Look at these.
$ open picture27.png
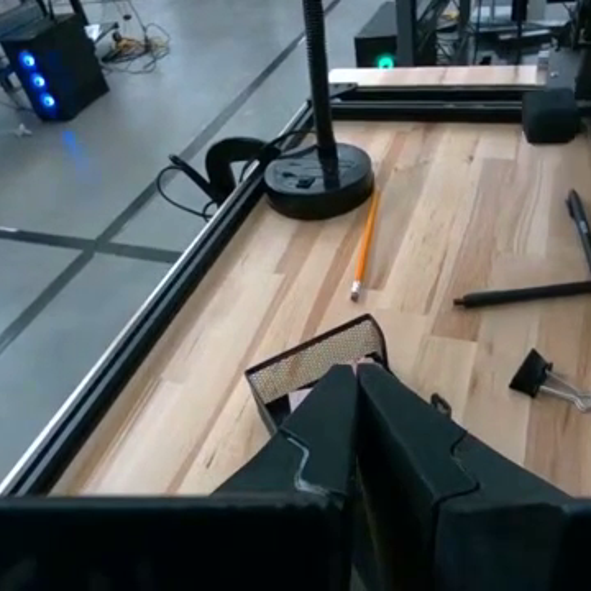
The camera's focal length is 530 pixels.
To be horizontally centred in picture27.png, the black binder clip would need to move left.
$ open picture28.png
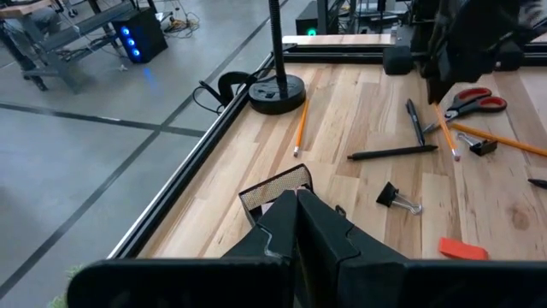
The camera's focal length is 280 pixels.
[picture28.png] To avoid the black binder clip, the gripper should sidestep left.
